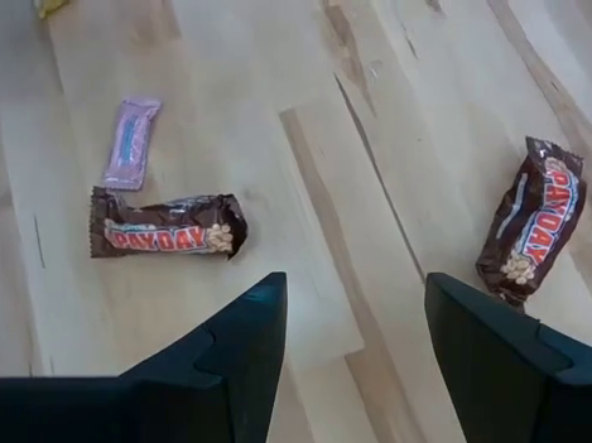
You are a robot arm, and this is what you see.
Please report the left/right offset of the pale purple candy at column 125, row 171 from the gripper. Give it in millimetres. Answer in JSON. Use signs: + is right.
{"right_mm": -138}
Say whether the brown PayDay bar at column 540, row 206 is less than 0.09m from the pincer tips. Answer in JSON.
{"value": false}
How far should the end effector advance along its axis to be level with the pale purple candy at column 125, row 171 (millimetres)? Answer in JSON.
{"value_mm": 155}
